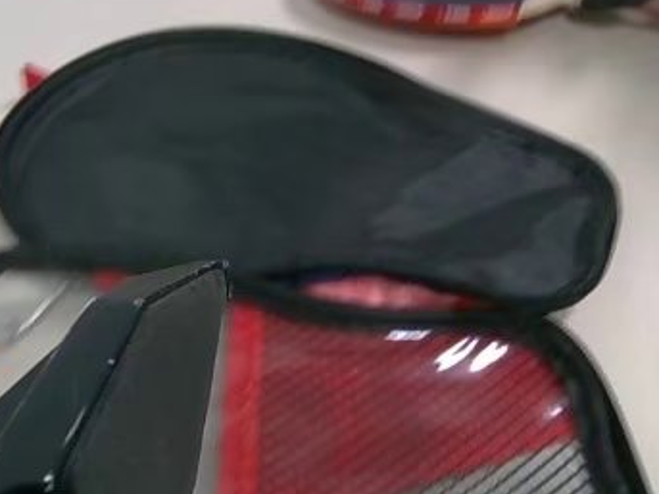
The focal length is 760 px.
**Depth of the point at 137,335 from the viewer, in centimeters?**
7.6 cm.

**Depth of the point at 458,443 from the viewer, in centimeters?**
22.7 cm.

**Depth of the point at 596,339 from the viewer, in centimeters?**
26.1 cm.

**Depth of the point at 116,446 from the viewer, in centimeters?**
6.9 cm.

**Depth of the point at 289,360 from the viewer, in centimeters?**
24.7 cm.

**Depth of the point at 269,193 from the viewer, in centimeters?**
32.0 cm.

